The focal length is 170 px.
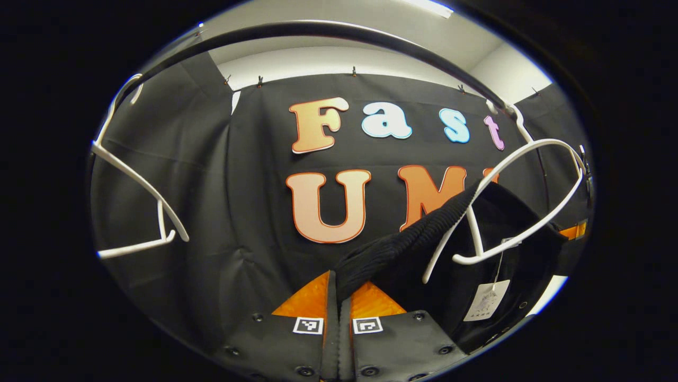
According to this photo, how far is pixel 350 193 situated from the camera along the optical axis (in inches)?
23.61

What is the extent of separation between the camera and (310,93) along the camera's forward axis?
0.726 m

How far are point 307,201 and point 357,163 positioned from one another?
242 mm

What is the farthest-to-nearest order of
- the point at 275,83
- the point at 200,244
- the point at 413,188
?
the point at 275,83 → the point at 413,188 → the point at 200,244

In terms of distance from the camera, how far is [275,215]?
619mm

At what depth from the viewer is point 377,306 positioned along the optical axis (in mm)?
77

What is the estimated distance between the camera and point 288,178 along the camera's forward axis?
0.610 meters

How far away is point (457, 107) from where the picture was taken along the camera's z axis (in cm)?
62.9

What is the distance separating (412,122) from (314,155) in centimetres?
48.6

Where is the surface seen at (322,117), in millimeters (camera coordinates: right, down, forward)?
(-67, -375, 668)

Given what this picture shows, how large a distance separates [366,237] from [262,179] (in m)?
0.482

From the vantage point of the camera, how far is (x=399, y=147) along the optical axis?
0.634 meters

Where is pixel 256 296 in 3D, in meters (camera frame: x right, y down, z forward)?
(-0.343, 0.496, 0.531)

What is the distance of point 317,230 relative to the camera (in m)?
0.601

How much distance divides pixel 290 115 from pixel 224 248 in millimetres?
686

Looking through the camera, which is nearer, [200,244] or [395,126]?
[200,244]

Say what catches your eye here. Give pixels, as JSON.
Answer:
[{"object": "white hanger", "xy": [521, 196]}, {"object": "black garment", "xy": [402, 254]}]

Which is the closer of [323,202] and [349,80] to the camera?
[323,202]
